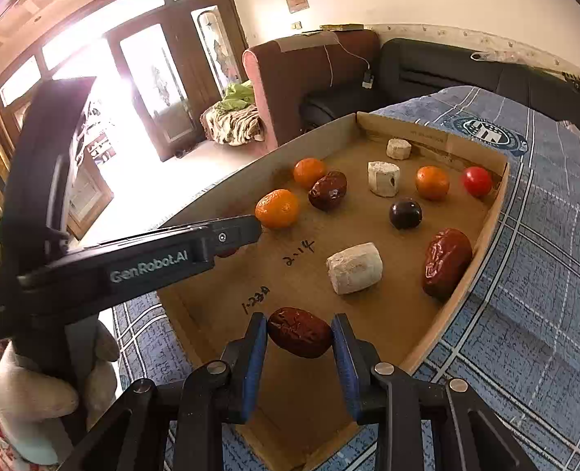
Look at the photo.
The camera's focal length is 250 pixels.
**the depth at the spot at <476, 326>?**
12.2 cm

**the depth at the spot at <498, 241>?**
15.9 cm

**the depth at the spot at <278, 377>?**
12.7 cm

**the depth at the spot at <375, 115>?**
28.0 cm

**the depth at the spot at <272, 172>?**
25.9 cm

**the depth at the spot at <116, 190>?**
267.1 cm

